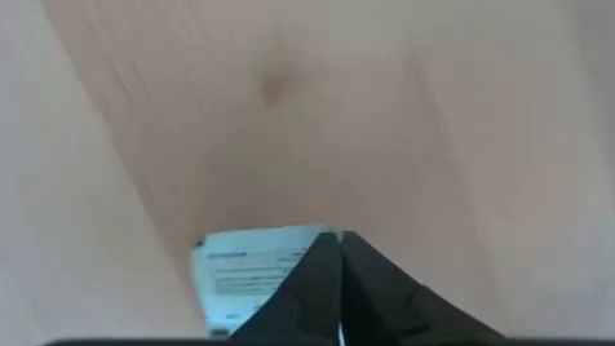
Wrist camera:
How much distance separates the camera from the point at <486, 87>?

0.134m.

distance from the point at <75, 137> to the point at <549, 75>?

0.147m.

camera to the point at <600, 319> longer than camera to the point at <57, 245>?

Yes.

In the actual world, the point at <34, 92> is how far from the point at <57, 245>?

0.047m.

